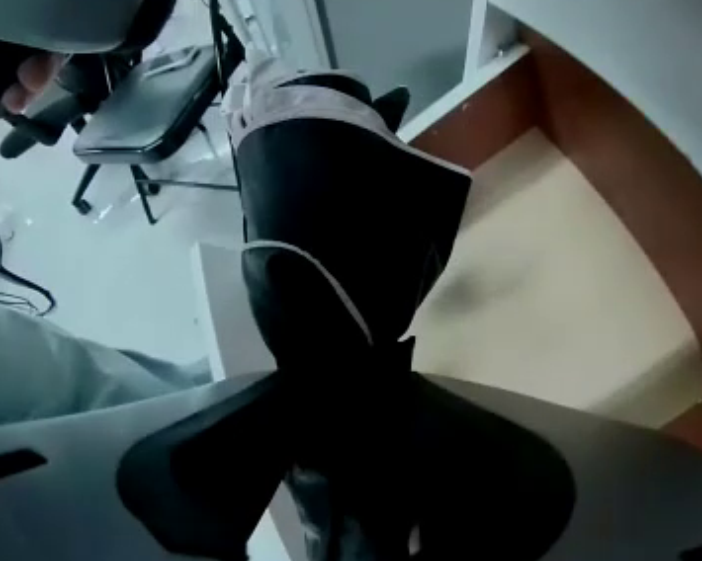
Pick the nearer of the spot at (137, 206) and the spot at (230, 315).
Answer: Going with the spot at (230, 315).
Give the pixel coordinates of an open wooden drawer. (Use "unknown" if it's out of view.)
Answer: (576, 271)
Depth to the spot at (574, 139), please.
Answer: 7 in, roughly.
